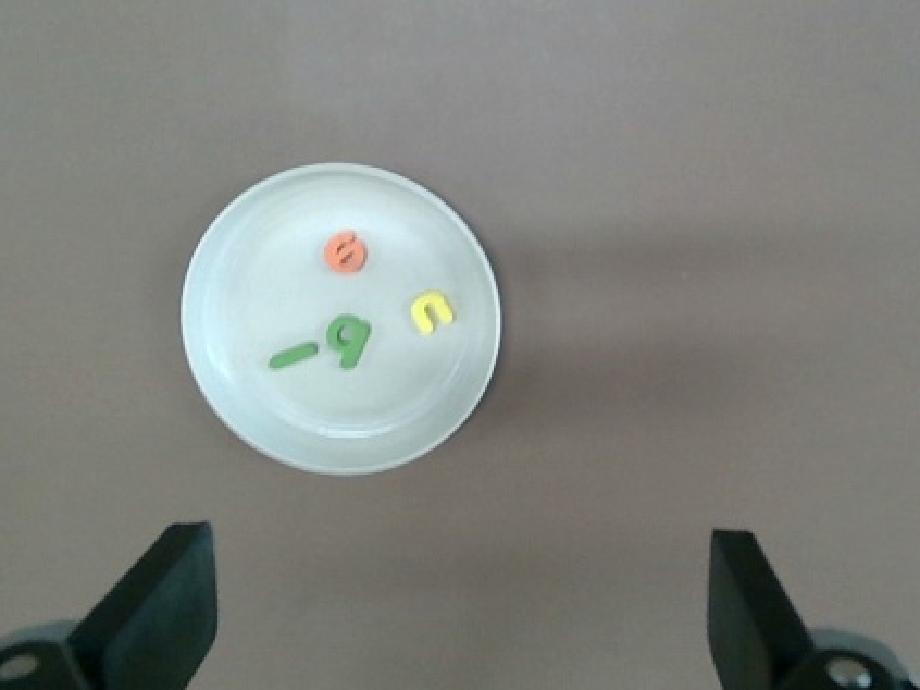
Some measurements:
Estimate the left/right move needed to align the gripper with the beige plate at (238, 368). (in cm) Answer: Left by 17.1 centimeters
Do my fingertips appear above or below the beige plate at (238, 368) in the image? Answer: Below
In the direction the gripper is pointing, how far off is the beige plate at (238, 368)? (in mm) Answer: Roughly 375 millimeters
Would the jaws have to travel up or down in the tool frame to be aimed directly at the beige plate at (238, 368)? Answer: Down
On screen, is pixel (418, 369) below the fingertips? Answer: No
